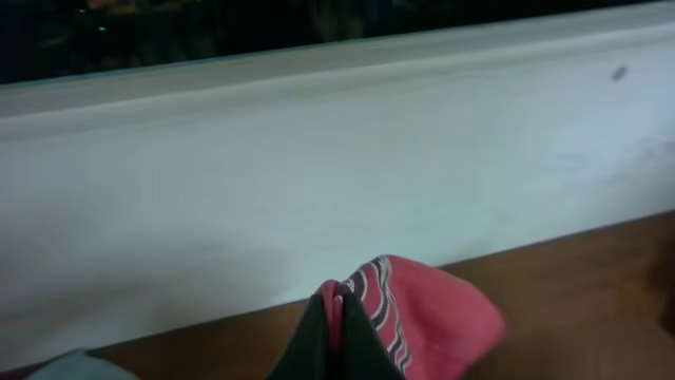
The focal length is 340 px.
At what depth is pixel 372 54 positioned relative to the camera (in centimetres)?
34.3

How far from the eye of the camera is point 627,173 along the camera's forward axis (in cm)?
56.0

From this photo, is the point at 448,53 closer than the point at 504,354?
Yes

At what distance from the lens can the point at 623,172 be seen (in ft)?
1.82

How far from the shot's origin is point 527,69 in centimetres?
37.7

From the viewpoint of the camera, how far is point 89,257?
402 millimetres

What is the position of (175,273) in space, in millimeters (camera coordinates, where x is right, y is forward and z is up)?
(-219, 457, -111)

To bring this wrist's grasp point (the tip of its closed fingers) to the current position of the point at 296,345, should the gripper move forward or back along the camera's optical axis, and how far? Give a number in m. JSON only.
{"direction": "back", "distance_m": 0.030}

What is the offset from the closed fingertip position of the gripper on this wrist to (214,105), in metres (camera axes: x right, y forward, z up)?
(-0.116, 0.227, 0.115)

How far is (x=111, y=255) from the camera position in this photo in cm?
41.0

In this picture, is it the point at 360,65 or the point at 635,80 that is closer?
the point at 360,65

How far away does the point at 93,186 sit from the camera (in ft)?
1.13

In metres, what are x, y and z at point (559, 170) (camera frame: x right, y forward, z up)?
(0.332, 0.512, 0.031)

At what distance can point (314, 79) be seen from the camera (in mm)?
330

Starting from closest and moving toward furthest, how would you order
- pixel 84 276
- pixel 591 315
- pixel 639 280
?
pixel 84 276
pixel 591 315
pixel 639 280

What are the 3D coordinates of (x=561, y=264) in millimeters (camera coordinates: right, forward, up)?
(395, 601, -130)

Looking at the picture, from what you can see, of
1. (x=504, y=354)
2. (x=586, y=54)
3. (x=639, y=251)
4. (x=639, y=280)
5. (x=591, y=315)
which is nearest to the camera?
(x=586, y=54)

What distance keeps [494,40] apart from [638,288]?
505mm

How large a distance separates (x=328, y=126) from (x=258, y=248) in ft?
0.66

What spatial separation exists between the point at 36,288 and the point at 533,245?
76.3cm

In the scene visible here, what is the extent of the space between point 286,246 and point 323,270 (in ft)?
0.29

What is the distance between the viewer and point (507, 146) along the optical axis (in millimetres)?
450

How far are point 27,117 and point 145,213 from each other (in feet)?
0.45

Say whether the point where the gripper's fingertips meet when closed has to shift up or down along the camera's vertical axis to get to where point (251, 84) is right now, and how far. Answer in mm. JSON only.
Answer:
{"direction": "up", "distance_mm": 132}

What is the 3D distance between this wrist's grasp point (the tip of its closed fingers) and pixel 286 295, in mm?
484

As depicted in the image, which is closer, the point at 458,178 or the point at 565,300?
the point at 458,178

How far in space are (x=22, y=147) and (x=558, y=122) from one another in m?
0.59
